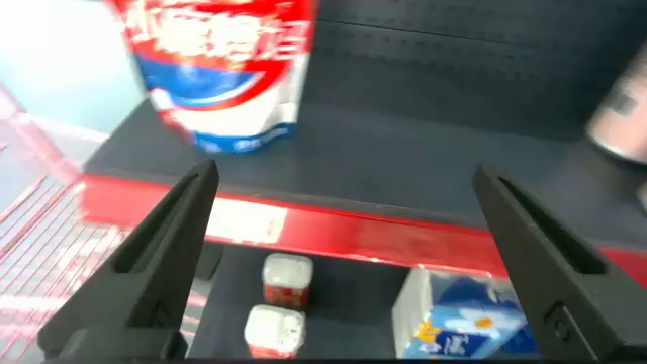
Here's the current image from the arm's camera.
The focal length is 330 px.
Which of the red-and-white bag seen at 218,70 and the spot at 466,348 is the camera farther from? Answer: The spot at 466,348
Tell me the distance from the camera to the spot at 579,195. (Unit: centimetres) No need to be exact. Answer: Approx. 32 cm
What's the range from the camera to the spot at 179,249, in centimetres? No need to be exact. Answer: Approx. 9 cm
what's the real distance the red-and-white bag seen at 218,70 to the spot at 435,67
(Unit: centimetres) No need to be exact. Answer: Approx. 36 cm
